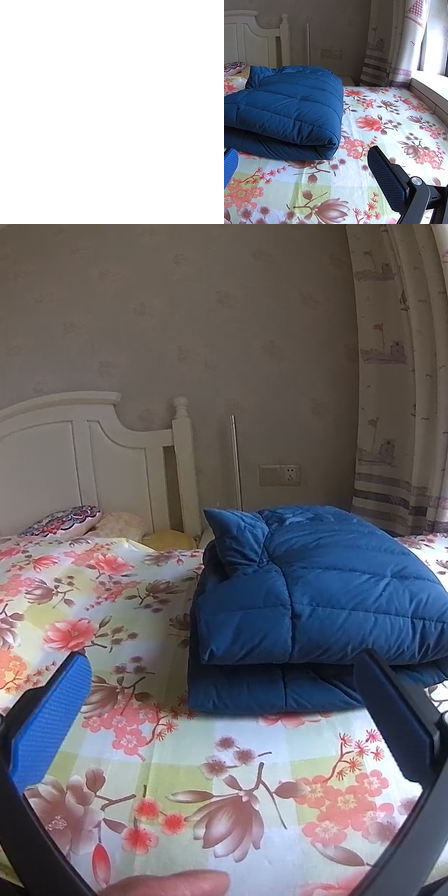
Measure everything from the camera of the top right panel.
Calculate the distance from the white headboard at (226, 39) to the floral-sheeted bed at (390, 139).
roughly 1597 mm
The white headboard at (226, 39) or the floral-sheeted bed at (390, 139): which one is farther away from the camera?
the white headboard
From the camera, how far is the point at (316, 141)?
roughly 234 mm
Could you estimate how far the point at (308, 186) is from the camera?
roughly 217 mm
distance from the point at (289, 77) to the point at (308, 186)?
roughly 236 mm
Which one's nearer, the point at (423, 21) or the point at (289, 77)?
the point at (289, 77)
